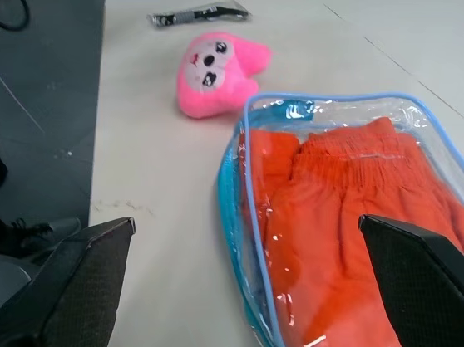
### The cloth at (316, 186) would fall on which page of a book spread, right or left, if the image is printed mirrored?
Left.

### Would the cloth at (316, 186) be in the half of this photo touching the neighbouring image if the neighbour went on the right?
Yes.

